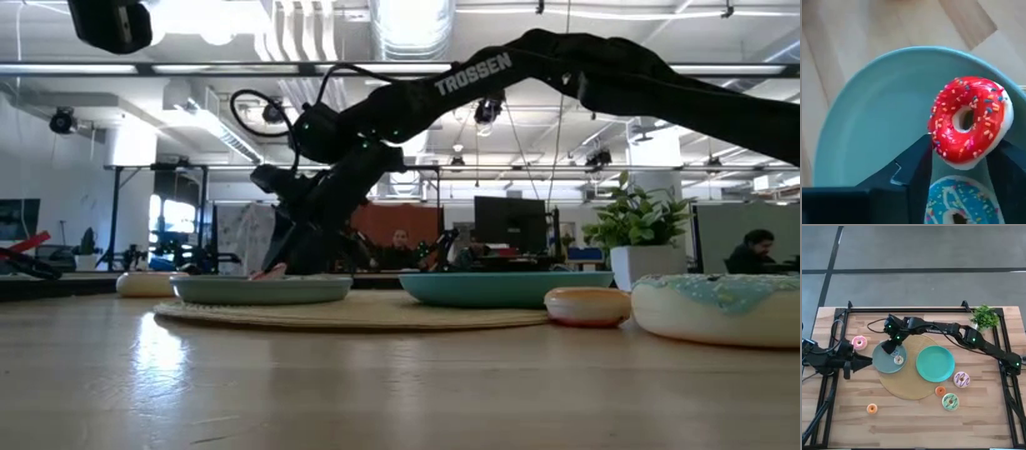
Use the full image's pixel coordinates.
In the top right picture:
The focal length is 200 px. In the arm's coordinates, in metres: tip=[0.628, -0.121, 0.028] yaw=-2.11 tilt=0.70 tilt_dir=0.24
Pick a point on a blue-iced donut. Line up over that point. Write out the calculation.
Blue-iced donut: at (954, 202)
Going straight down, the gripper lands at: (962, 145)
Offset right in the picture ≈ -0.004 m
Offset up in the picture ≈ -0.029 m
Picture right, in the arm's axes = (cos(yaw), sin(yaw)) = (cos(-2.11), sin(-2.11)) = (-0.513, -0.858)
Picture up, in the arm's axes = (-sin(yaw), cos(yaw)) = (0.858, -0.513)
Move = offset right * picture right + offset up * picture up = -0.004 * (-0.513, -0.858) + (-0.029) * (0.858, -0.513) = (-0.023, 0.018) m
Target = tip + move = (0.628, -0.121) + (-0.023, 0.018) = (0.605, -0.103) m
Distance to move = sqrt((-0.023)^2 + 0.018^2) = 0.029 m
Lined up to begin with (within 0.02 m)? 0.029 >= 0.02, so no
